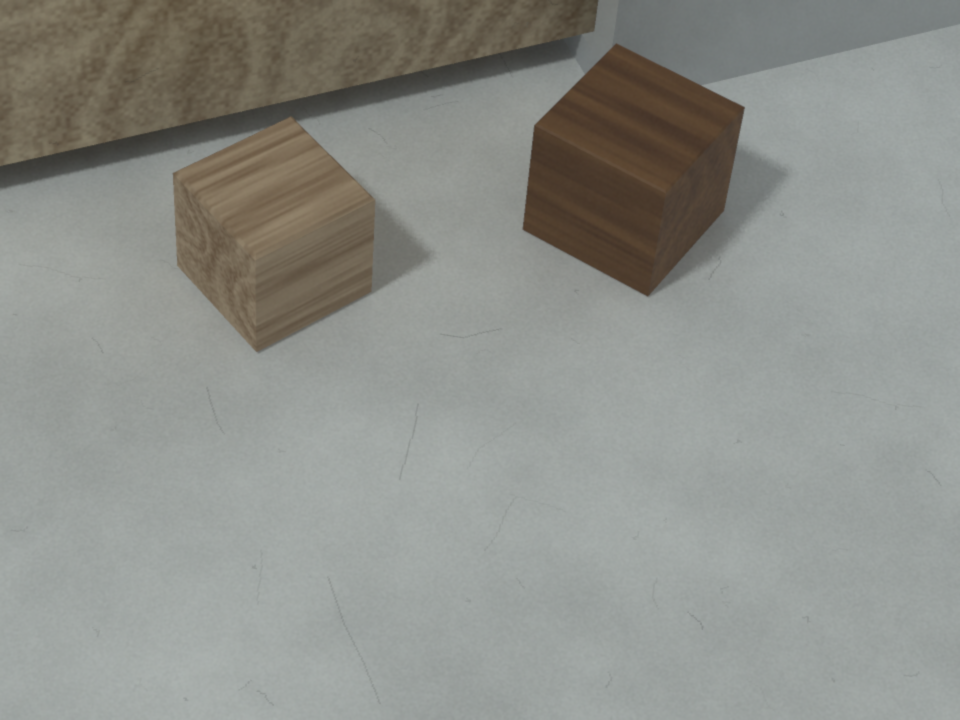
the cube at (274, 232) depth (centimeters): 47.9
pixel (697, 355) camera depth (centimeters): 50.4
pixel (53, 366) distance from viewpoint (centimeters): 49.1
measured depth of pixel (246, 335) (centimeters): 49.6
camera-to-pixel (65, 134) distance (centimeters): 51.5
